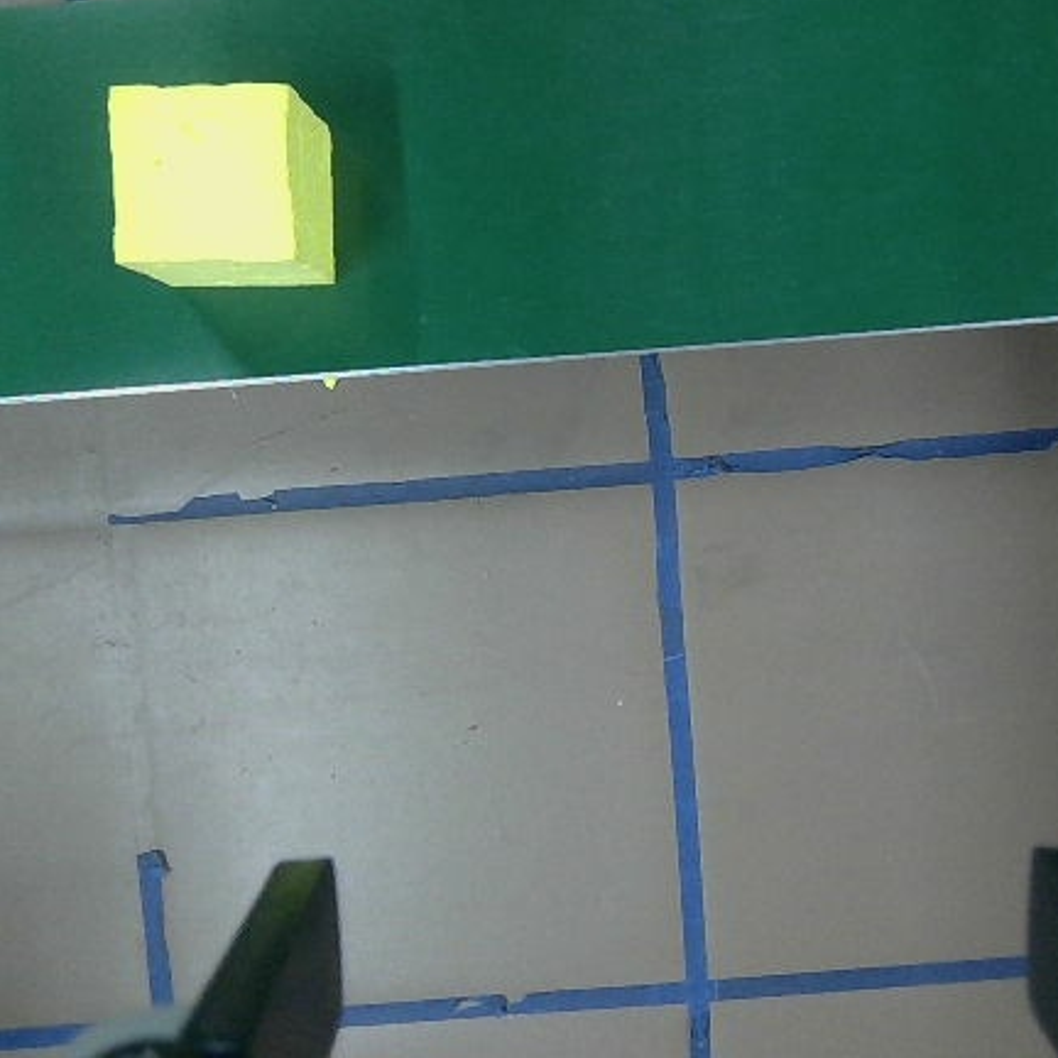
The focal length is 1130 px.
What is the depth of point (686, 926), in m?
0.524
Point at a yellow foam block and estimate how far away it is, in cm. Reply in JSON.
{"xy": [224, 199], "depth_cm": 38.9}
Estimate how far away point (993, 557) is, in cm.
51.4
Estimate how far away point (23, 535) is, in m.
0.516
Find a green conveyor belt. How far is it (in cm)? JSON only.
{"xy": [1051, 121], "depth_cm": 43.3}
